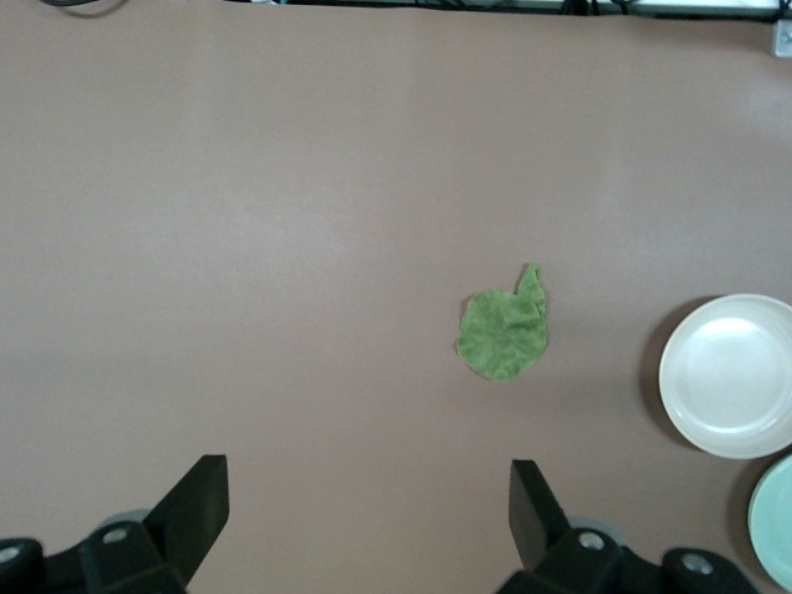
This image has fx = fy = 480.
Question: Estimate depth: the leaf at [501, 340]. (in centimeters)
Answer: Depth: 59.5cm.

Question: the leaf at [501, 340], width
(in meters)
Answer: 0.117m or so.

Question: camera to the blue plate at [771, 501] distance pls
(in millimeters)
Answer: The depth is 590mm.

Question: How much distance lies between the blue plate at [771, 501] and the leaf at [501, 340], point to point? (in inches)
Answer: approx 15.3in

